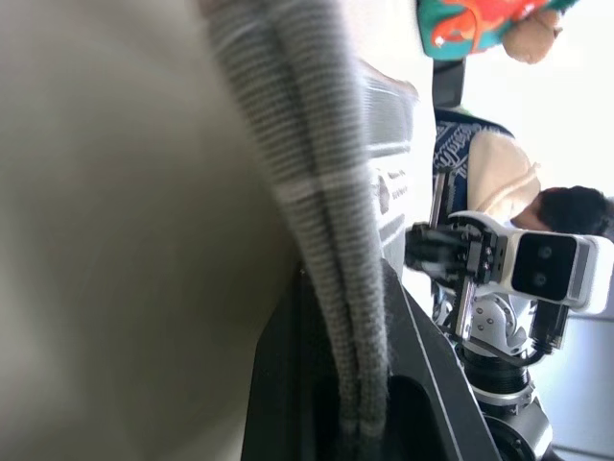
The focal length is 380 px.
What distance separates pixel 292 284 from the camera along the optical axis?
73 millimetres

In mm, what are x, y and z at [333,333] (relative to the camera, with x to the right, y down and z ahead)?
(4, 16, 61)

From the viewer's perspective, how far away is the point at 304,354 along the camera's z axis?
0.201ft

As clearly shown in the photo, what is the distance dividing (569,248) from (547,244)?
0.011 m

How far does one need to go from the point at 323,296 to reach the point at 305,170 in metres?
0.021

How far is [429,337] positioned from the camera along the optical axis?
0.066 m

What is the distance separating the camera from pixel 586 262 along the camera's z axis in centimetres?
20.8

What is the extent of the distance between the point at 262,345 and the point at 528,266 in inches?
8.45

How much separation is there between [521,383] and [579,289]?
0.519 ft

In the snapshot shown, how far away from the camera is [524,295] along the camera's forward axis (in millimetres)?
230

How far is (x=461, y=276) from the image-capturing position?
0.785ft

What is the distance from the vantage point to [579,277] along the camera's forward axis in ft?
0.687

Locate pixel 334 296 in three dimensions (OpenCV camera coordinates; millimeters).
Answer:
(5, 10, 62)

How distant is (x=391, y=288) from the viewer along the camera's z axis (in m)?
0.072

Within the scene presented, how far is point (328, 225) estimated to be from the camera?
0.061 meters

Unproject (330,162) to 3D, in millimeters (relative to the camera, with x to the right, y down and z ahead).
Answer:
(4, -11, 58)
